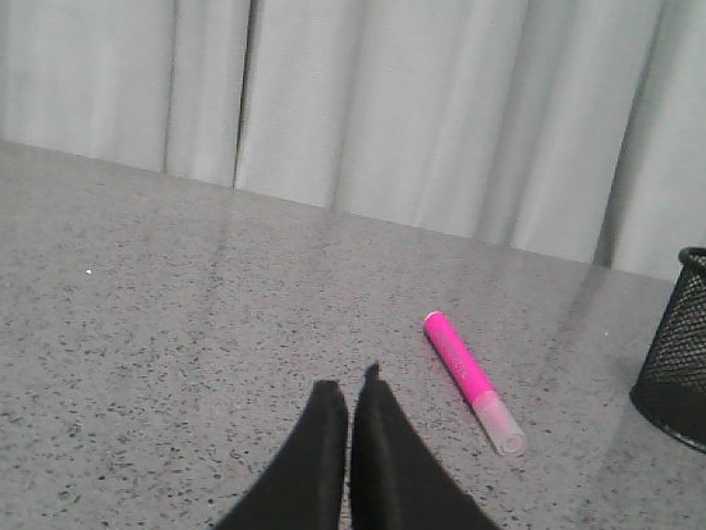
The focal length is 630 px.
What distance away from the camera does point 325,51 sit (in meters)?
0.608

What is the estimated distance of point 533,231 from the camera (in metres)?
0.681

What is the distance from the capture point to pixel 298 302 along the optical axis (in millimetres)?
426

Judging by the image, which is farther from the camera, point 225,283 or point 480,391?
point 225,283

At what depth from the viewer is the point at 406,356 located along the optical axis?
1.271 feet

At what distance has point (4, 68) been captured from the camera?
24.27 inches

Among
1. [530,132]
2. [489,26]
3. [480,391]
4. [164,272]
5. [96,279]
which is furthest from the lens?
[530,132]

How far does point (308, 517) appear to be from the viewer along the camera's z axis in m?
0.071

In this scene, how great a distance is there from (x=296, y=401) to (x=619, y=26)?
1.657ft

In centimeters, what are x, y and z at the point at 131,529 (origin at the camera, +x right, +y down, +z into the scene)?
(-7.6, 9.0, 22.1)

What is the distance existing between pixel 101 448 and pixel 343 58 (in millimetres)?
464

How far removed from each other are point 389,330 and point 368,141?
1.006 ft

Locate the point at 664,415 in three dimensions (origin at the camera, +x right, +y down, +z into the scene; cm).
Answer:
(18.1, 8.7, 37.3)

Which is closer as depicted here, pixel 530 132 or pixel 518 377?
pixel 518 377

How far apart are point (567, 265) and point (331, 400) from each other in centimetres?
61.1

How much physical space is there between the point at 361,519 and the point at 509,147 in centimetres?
61.6

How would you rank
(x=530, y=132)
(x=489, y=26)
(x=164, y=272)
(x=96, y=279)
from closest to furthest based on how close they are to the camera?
1. (x=96, y=279)
2. (x=164, y=272)
3. (x=489, y=26)
4. (x=530, y=132)

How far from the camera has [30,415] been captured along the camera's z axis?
0.864ft

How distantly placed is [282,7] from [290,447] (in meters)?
0.570

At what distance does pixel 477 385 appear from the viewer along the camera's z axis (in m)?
0.344

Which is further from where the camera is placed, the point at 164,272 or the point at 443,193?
the point at 443,193

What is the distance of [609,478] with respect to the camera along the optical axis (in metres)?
0.315

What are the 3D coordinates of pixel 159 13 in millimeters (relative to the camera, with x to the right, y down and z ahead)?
(-183, -238, 593)
